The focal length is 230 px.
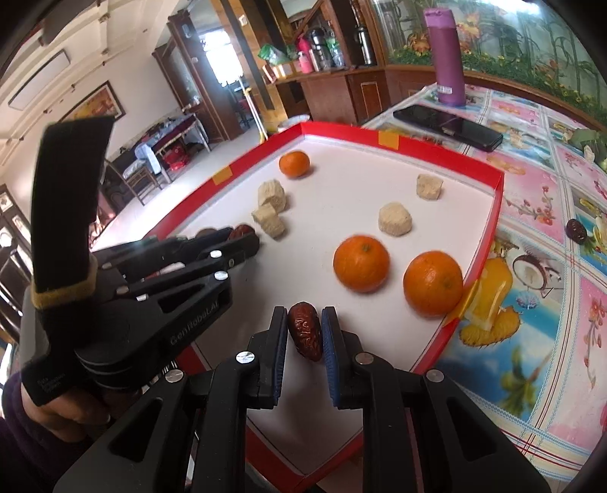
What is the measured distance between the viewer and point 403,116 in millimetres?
286

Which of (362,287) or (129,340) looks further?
(362,287)

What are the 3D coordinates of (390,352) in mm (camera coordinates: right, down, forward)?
(47, 53, 110)

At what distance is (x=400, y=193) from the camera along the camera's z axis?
18.2cm

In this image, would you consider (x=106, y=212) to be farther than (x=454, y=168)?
Yes

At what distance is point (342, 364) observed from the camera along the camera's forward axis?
76 mm

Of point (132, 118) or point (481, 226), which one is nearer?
point (481, 226)

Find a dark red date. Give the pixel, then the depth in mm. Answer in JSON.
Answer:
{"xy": [305, 330], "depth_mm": 111}

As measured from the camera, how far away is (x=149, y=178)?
277.7cm

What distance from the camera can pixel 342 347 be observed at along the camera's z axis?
8.6cm

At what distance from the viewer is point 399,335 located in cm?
11.4

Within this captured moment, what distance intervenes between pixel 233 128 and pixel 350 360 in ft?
12.584

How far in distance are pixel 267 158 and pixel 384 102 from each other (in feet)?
4.377

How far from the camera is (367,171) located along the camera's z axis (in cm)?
21.2

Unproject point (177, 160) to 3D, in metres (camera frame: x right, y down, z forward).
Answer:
(-2.062, -1.543, 3.271)

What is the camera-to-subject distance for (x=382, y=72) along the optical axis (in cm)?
101.4

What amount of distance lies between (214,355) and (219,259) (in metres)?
0.064

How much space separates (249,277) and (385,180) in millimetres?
146
